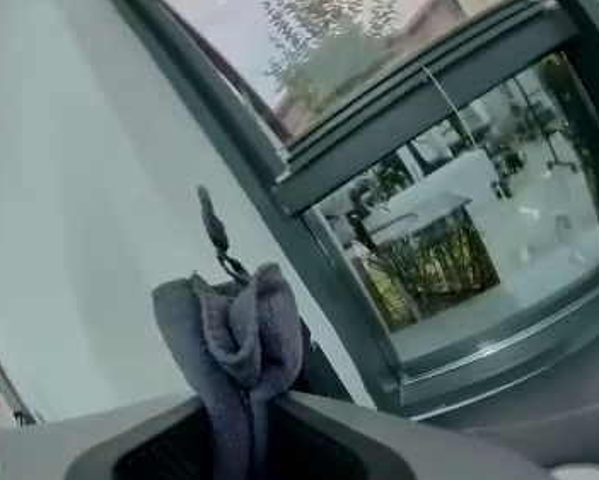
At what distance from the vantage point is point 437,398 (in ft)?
1.754

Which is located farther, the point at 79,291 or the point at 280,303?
the point at 79,291

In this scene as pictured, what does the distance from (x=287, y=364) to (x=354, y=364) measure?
1.561 ft

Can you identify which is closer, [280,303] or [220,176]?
[280,303]

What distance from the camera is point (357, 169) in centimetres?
50.1

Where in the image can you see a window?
(425, 175)

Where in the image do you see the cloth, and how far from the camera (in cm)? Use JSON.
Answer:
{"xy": [229, 398], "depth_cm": 8.2}

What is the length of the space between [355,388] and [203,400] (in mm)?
478

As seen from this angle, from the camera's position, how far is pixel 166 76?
470mm

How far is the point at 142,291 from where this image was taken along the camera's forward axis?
0.345 meters

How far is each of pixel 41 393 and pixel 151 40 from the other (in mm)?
1575

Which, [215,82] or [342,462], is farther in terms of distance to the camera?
[215,82]

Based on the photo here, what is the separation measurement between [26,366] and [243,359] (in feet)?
5.014

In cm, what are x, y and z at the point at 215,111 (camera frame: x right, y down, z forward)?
(-16.8, -27.6, 50.3)

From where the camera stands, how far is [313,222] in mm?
624

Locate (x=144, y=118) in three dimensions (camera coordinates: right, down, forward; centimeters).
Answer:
(-23.9, -20.1, 34.8)

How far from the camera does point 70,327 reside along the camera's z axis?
45.0 centimetres

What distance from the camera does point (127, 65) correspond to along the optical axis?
376 millimetres

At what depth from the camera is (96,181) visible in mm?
326
